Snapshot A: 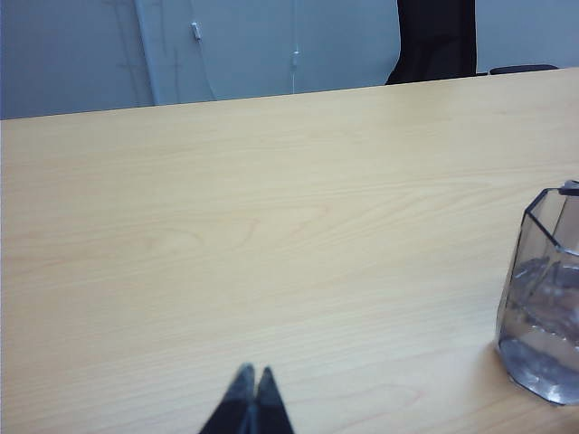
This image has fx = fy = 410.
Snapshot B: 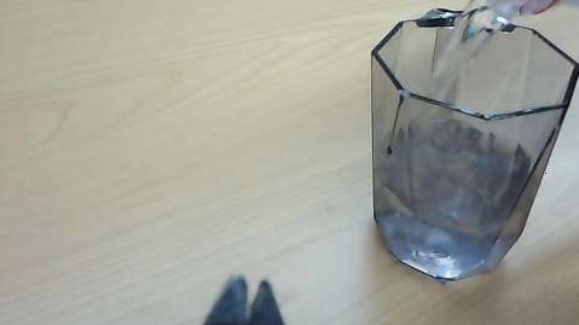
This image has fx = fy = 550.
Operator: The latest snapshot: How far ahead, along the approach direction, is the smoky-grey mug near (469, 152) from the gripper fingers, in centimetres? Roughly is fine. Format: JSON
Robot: {"value_cm": 11}
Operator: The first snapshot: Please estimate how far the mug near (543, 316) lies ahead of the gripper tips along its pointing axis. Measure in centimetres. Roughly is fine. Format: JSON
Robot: {"value_cm": 10}
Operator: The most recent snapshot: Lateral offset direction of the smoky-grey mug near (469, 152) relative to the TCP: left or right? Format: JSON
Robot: {"value": "right"}
